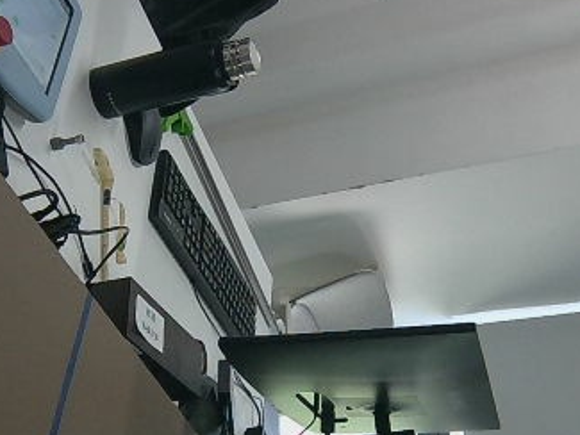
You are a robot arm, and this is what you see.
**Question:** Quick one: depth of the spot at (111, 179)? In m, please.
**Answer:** 1.098 metres

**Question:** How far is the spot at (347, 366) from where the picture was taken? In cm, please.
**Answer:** 106.6 centimetres

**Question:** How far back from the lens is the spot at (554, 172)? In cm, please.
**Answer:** 235.6 centimetres

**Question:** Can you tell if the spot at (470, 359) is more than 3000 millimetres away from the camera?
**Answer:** no

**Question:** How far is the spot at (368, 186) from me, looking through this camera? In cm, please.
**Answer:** 241.5 centimetres

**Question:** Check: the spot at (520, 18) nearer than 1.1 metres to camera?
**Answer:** no

